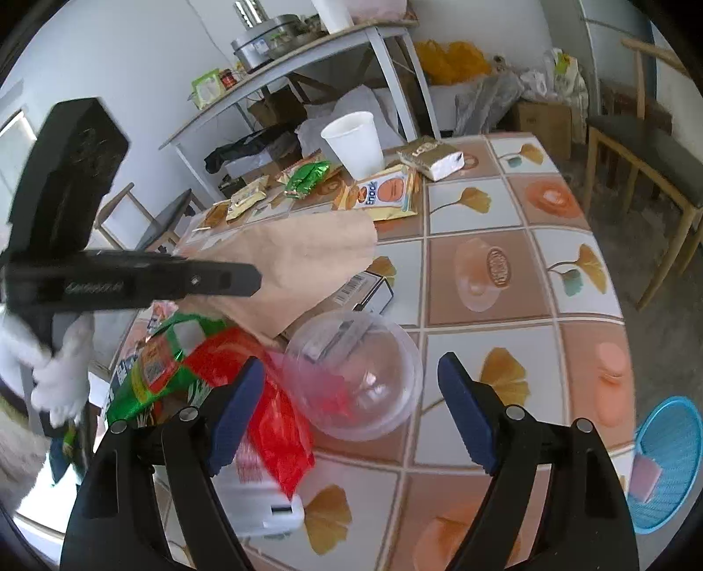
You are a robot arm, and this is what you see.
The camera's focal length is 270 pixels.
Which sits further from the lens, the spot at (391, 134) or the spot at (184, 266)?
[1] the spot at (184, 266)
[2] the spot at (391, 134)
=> [2] the spot at (391, 134)
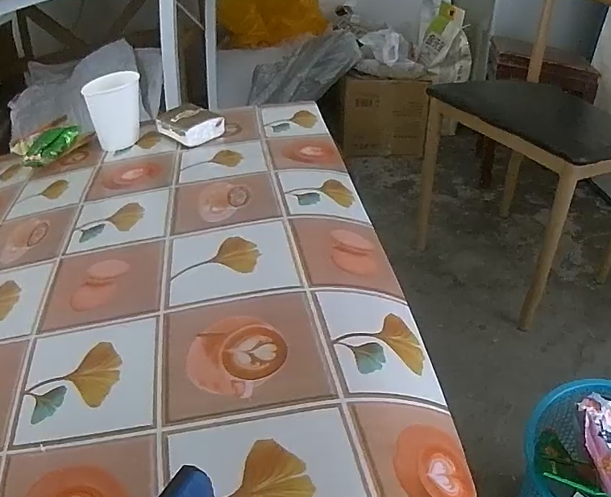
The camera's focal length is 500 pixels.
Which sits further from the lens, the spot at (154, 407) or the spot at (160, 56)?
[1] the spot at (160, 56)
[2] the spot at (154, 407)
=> [1] the spot at (160, 56)
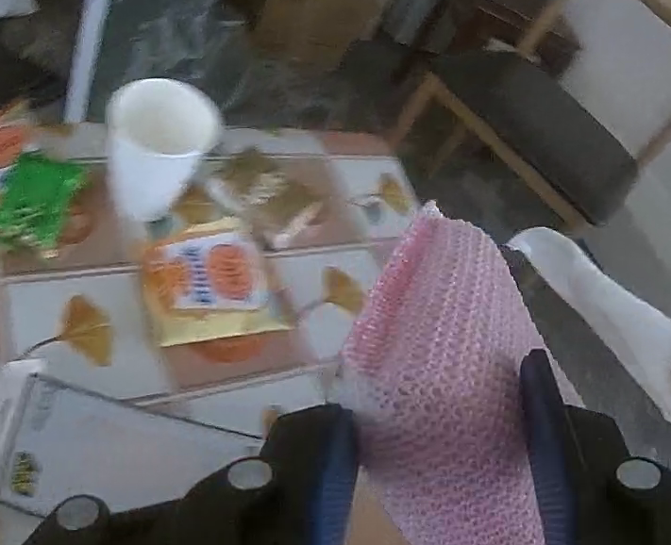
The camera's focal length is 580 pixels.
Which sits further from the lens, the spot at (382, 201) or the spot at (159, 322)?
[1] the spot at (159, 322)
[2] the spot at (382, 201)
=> [2] the spot at (382, 201)
